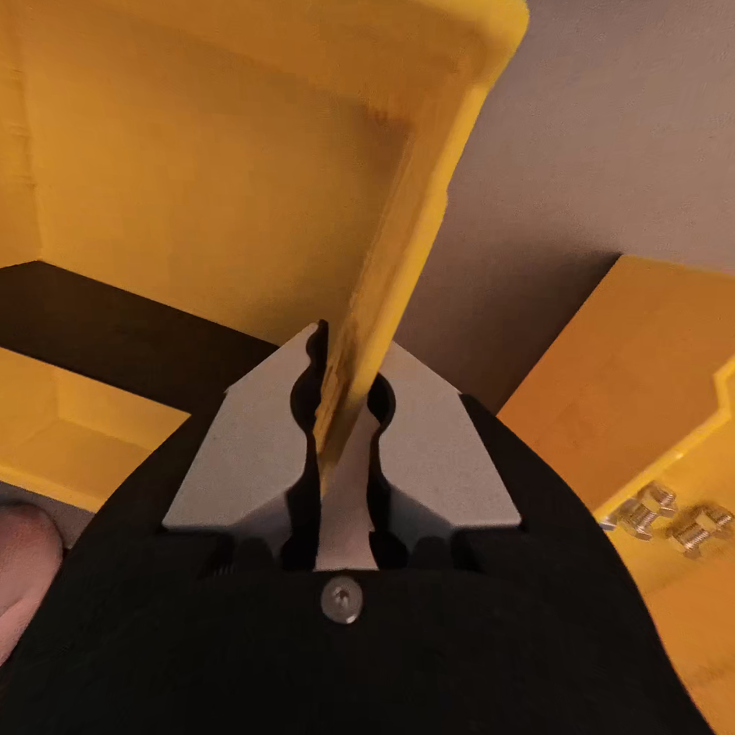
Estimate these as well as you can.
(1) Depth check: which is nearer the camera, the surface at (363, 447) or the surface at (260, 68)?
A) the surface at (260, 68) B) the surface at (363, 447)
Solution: A)
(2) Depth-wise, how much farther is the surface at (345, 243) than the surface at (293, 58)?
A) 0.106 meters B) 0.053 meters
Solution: B)
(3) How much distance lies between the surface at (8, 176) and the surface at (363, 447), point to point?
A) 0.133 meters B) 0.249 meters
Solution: B)
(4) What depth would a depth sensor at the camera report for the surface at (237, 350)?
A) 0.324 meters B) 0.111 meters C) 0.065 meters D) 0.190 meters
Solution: D)
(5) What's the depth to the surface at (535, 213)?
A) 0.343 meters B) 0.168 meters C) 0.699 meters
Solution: B)
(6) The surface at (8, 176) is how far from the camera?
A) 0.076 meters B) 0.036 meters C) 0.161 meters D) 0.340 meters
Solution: C)
